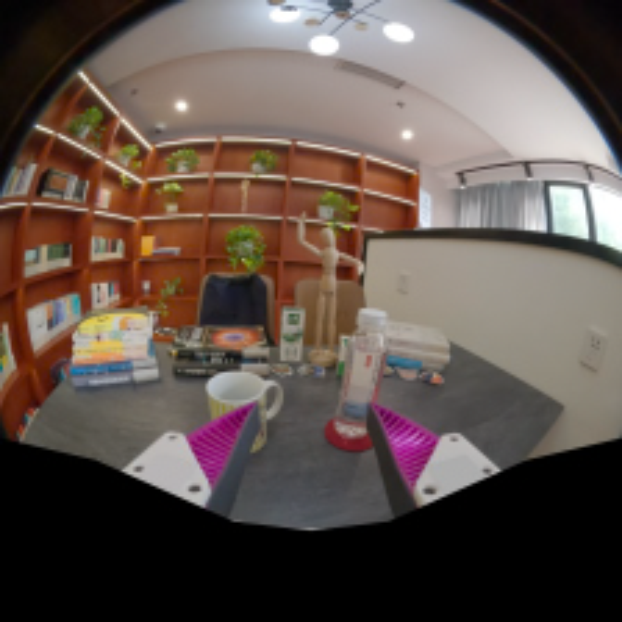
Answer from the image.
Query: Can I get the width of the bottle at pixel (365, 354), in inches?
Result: 1.9 inches, roughly.
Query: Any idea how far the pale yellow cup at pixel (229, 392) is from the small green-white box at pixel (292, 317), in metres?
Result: Estimated: 0.275 metres.
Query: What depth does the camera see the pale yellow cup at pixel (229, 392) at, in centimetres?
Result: That's 31.4 centimetres.
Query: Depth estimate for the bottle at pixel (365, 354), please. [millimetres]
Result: Looks like 291 millimetres.
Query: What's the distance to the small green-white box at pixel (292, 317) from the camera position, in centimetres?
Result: The small green-white box at pixel (292, 317) sits about 56.1 centimetres away.
